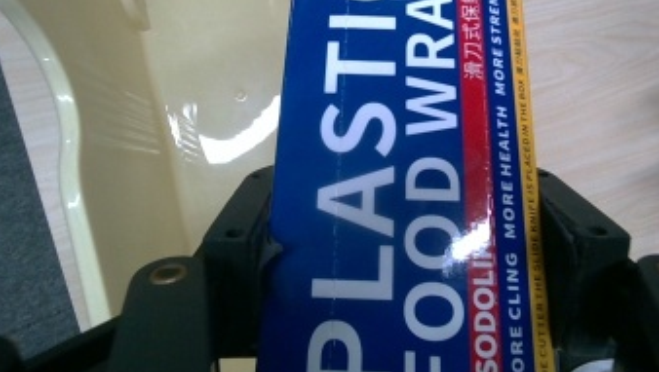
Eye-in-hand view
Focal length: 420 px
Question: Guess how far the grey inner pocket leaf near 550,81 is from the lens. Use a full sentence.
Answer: This photo doesn't show any grey inner pocket leaf.

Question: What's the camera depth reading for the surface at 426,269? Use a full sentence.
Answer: The z-distance from the camera to the surface at 426,269 is 8.1 cm.

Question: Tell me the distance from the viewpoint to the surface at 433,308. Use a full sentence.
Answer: The depth at the surface at 433,308 is 7.9 cm.

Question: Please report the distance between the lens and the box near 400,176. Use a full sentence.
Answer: As far as I can tell, the box near 400,176 is 8.6 cm from the camera.

